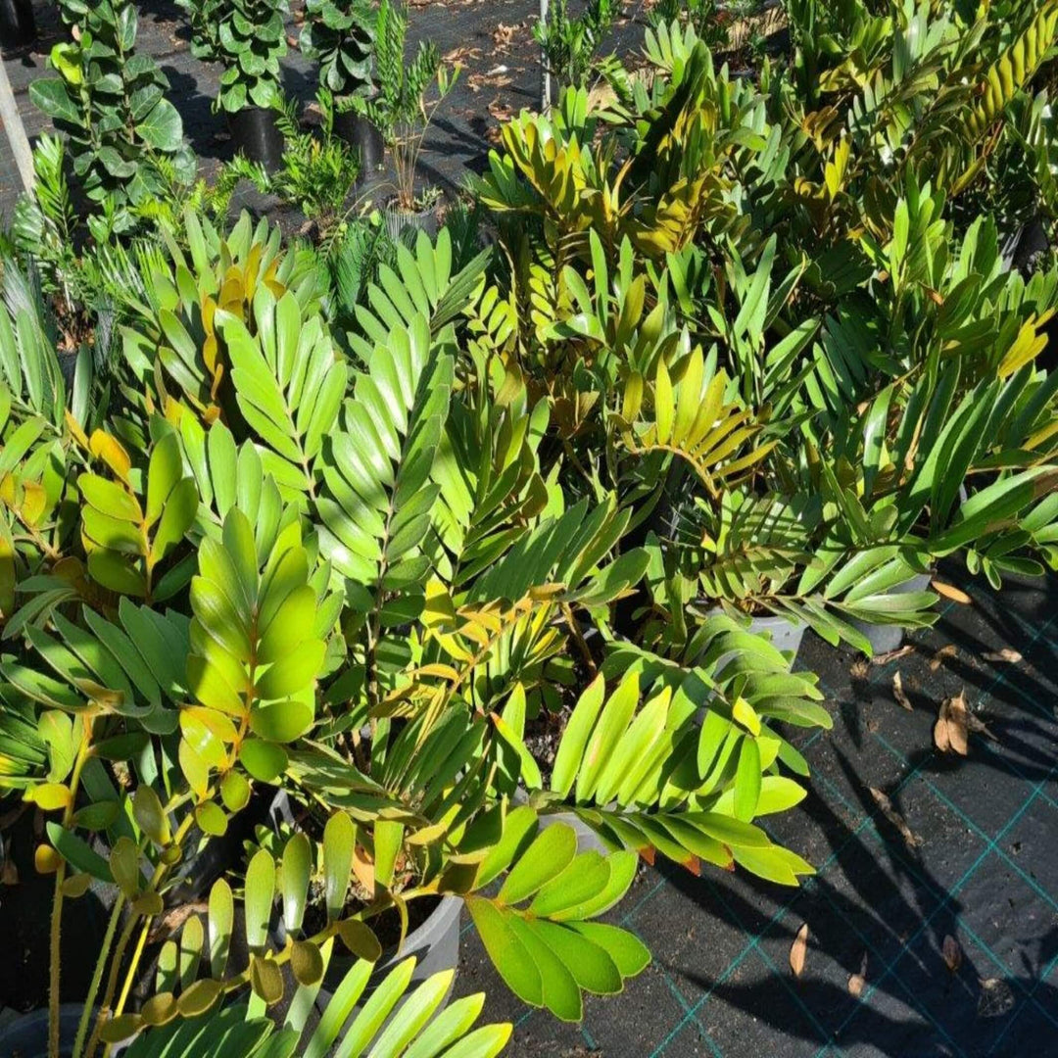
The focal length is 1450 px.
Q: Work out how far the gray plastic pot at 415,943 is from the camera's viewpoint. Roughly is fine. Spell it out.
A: one hundred seventy-eight centimetres
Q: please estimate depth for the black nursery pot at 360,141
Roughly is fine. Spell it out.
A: three hundred ninety centimetres
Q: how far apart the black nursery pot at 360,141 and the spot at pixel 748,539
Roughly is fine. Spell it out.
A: two hundred thirty-three centimetres
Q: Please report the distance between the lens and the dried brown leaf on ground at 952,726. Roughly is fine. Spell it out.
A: two hundred twenty-nine centimetres
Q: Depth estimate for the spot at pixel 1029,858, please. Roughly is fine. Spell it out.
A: two hundred fifteen centimetres
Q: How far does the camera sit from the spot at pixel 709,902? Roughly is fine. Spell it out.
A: two hundred eight centimetres
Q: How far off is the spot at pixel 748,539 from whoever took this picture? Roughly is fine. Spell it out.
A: one hundred ninety-seven centimetres
